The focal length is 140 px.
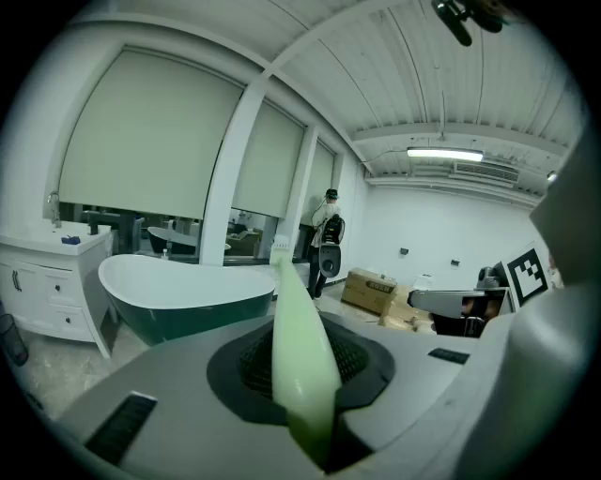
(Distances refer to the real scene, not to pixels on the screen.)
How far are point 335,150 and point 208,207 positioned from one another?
2.289m

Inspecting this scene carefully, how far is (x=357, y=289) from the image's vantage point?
6.782 ft

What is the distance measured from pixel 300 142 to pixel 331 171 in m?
0.825

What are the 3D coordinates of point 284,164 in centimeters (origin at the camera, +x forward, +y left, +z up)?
(170.8, 20.2, 101.9)

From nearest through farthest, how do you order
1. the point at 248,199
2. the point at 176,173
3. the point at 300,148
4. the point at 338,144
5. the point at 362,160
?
the point at 176,173, the point at 248,199, the point at 300,148, the point at 338,144, the point at 362,160

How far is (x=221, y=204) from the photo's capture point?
1.182 metres

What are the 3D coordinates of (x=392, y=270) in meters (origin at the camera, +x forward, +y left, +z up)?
(2.922, -2.138, -0.651)

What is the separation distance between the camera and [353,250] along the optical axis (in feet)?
10.423

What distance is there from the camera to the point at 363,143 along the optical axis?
7.223 ft

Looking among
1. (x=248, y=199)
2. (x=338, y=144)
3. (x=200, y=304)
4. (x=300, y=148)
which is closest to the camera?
(x=200, y=304)

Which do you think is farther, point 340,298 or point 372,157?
point 372,157

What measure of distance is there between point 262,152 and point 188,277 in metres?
1.521

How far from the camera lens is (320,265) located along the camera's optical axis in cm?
183.7

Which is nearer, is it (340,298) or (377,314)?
(377,314)

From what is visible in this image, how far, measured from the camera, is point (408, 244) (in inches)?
108.43

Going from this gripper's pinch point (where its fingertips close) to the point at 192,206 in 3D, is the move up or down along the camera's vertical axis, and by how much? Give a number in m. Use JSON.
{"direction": "up", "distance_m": 0.386}

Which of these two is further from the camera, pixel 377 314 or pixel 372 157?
pixel 372 157

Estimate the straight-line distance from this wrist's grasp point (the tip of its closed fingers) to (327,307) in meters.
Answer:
2.060

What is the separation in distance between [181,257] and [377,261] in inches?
143.34

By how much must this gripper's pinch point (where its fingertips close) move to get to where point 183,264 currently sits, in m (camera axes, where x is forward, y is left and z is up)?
(0.875, 0.973, -0.134)

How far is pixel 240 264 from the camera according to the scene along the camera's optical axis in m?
1.714

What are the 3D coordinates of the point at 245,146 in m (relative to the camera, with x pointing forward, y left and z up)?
(1.193, 0.530, 0.945)

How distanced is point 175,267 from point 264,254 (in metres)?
1.235

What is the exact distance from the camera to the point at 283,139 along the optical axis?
159.6 centimetres

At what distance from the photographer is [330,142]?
2041 millimetres

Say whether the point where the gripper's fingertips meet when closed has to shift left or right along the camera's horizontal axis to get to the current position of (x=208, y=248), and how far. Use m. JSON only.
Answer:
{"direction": "left", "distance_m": 0.843}

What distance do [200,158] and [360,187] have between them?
2.958 metres
